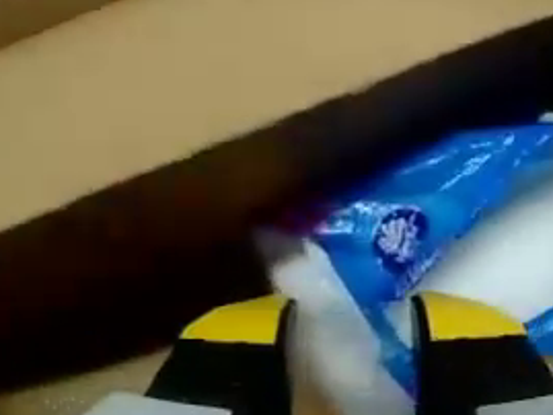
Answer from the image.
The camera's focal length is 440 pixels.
Tell which is farther away: the point at (77, 218) or the point at (323, 305).
The point at (323, 305)
What's the distance from my viewpoint to the point at (436, 224)?
11.8 centimetres
which is deeper the point at (161, 190) or the point at (535, 249)
The point at (535, 249)
Along the viewing direction, how far away is the point at (475, 196)?
11.9 centimetres
I'd like the distance from the camera to the point at (325, 146).
11.0 centimetres
